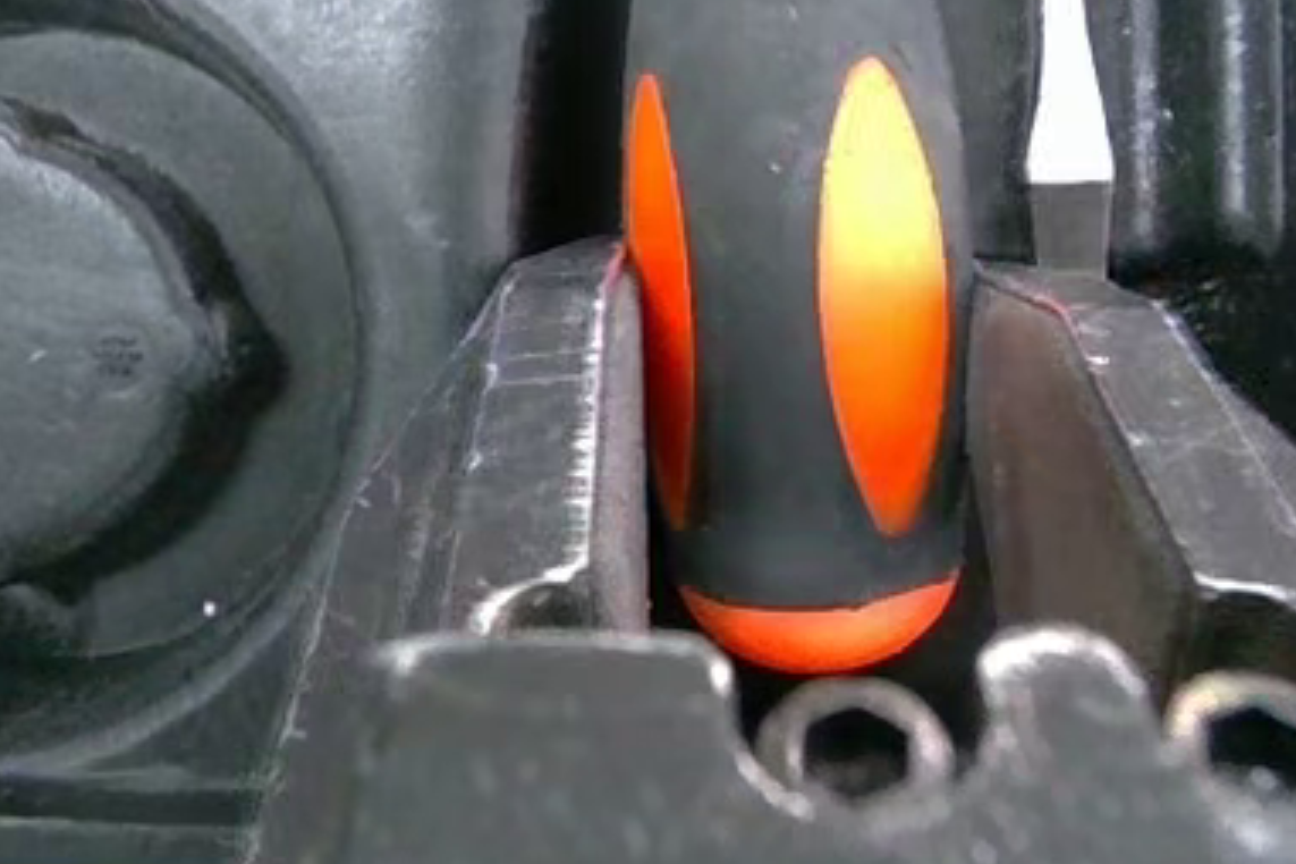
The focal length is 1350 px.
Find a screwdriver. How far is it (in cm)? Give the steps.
Position in the image: (773, 127)
Edge pixels: (626, 63), (945, 46)
Size in the image = √((945 − 626)² + (63 − 46)²) = 319 px
Actual size ≈ 2.3 cm
Depth = focal length × actual size ÷ size in the image = 1350 × 2.3 ÷ 319 = 9.7 cm
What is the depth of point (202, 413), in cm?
9.7
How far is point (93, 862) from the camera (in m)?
0.087
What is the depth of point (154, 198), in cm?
10.0
